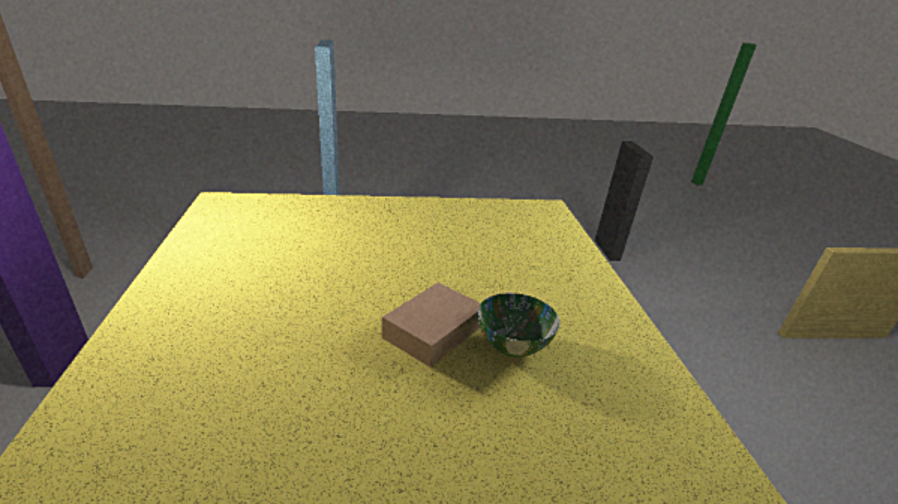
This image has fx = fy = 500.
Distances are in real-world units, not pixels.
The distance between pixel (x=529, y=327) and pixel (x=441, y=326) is 7.5 inches.
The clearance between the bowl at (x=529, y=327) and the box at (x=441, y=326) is 0.4 inches.
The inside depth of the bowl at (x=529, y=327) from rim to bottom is 3.0 inches.
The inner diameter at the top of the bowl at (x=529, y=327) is 6.0 inches.
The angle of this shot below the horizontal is 29°.
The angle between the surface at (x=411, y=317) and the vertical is 90°.
